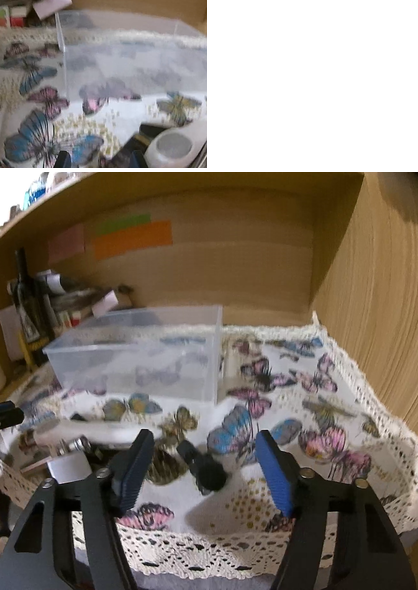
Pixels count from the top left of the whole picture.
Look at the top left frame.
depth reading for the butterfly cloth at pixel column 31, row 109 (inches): 7
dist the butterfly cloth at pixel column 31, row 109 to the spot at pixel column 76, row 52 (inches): 3
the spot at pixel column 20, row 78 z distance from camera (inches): 9
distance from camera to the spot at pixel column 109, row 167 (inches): 5
